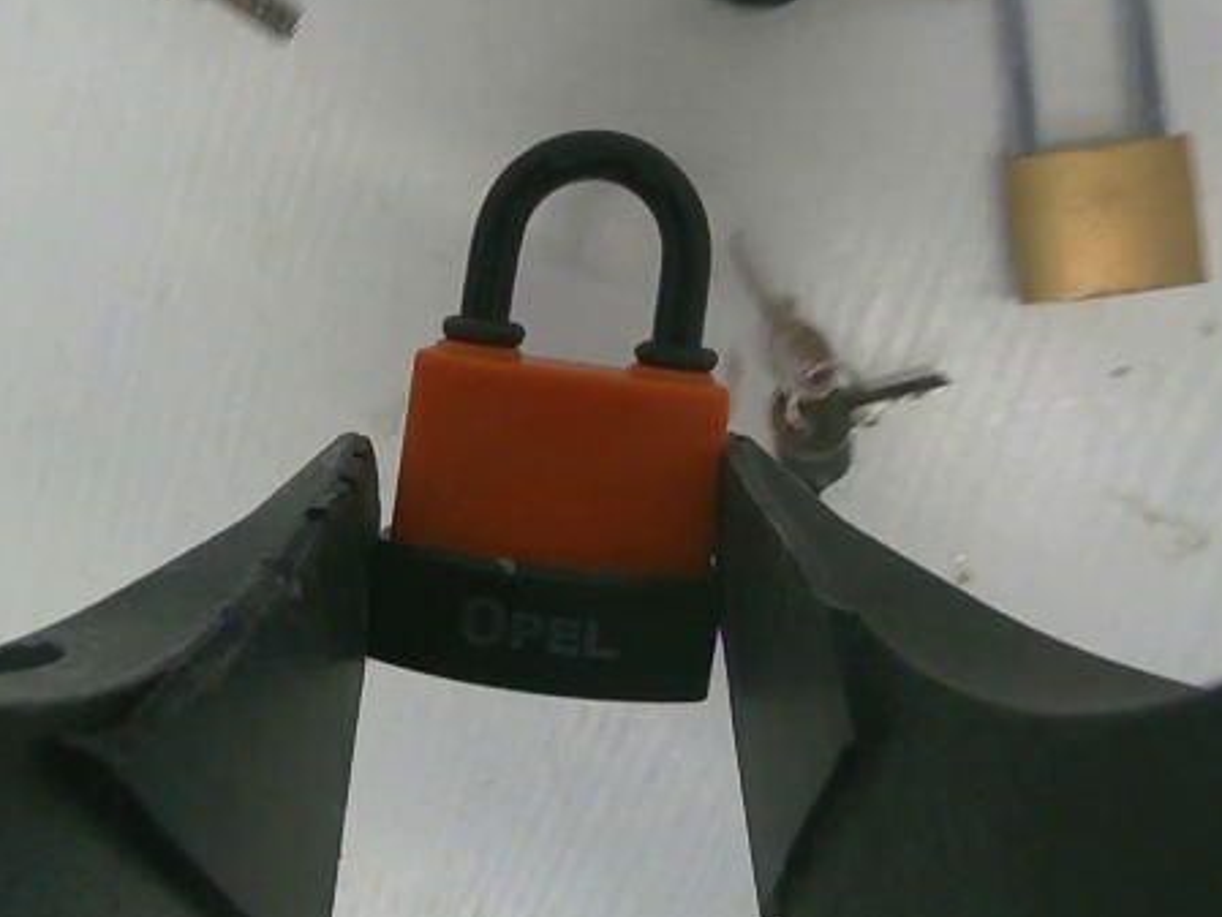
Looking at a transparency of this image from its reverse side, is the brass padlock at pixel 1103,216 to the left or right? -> left
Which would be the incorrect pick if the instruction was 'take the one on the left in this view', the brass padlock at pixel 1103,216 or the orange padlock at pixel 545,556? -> the brass padlock
